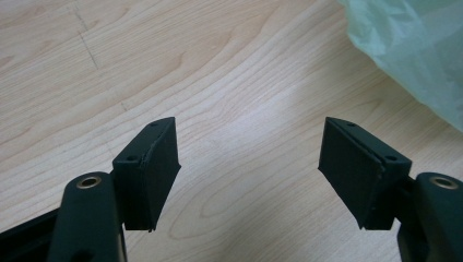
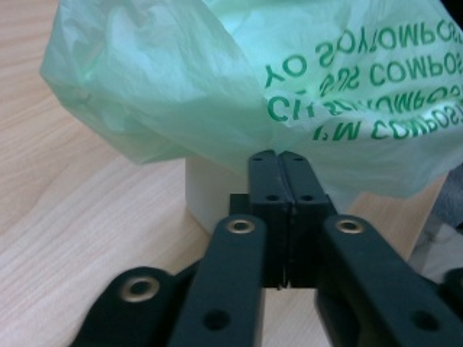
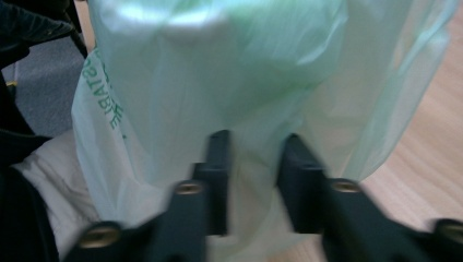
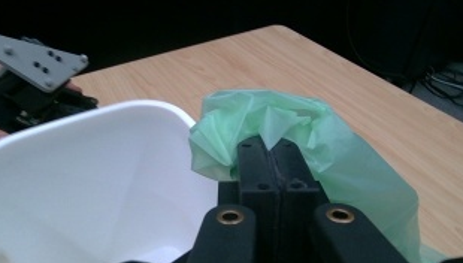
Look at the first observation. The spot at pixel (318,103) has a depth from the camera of 0.179 metres.
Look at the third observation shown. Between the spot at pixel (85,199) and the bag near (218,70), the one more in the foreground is the bag near (218,70).
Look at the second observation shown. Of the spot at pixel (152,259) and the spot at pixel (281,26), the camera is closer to the spot at pixel (281,26).
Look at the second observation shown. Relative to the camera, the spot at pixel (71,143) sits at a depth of 0.279 metres.
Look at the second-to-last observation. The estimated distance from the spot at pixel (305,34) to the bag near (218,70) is 0.032 metres.
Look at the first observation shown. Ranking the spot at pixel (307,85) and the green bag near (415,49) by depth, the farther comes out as the spot at pixel (307,85).
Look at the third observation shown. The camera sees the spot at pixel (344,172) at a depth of 0.153 metres.
